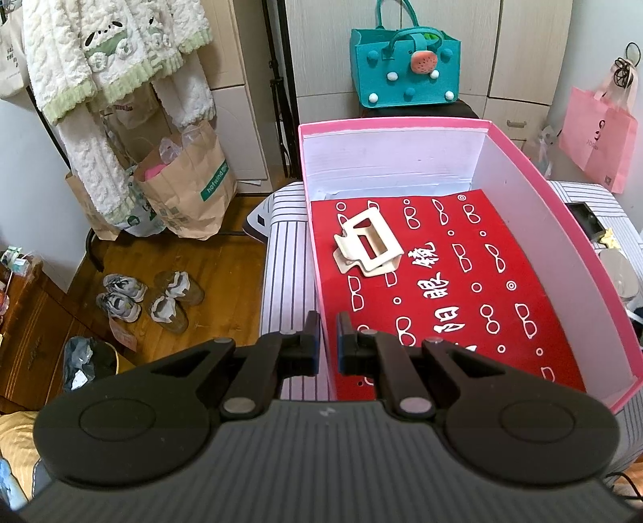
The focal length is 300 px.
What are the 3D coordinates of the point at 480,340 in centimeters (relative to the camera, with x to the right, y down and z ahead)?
(12.5, 7.4, 21.0)

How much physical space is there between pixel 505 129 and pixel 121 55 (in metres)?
1.343

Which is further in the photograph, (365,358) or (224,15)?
(224,15)

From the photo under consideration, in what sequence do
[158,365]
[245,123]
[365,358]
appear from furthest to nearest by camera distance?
[245,123], [365,358], [158,365]

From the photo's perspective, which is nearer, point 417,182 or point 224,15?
point 417,182

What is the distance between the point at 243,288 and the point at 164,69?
801mm

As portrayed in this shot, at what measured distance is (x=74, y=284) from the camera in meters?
0.999

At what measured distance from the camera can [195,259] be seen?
46.53 inches

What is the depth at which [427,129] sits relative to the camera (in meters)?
0.272

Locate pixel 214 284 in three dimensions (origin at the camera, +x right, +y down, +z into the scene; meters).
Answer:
(-0.428, 0.141, 1.100)

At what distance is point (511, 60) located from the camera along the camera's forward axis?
0.764 m

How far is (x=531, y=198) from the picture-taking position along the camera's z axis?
22.3 cm

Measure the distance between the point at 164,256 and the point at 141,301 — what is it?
24.3 centimetres

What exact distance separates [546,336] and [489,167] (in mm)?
187

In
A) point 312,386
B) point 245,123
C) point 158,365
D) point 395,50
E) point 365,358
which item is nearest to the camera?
point 158,365

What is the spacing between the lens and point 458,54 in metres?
0.636

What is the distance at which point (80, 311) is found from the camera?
3.179 ft

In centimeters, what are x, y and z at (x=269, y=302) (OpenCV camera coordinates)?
(-5.1, 5.0, 26.9)

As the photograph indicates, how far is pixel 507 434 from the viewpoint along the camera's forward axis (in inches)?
1.68

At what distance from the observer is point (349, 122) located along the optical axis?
0.263 m

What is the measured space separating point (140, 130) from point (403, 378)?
135.6 cm

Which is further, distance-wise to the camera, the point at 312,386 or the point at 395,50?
the point at 395,50

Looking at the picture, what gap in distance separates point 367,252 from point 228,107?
102.3 centimetres
